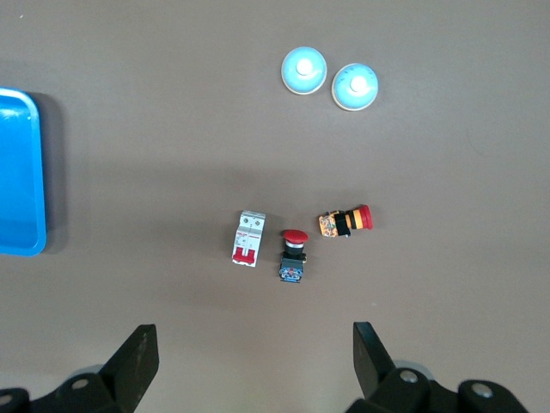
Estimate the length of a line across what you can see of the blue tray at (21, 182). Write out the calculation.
Actual span ≈ 25.6 cm
Opposite edges: (23, 93), (23, 255)
Span in the image = 255 - 93 = 162 px
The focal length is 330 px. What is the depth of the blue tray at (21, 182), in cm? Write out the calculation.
Distance = focal length * actual span / span in the image = 330 * 25.6 / 162 = 52.1 cm
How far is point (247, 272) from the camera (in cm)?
55.5
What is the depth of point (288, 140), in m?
0.503
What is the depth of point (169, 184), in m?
0.530
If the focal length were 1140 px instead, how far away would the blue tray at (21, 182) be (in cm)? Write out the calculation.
Distance = focal length * actual span / span in the image = 1140 * 25.6 / 162 = 180.1 cm
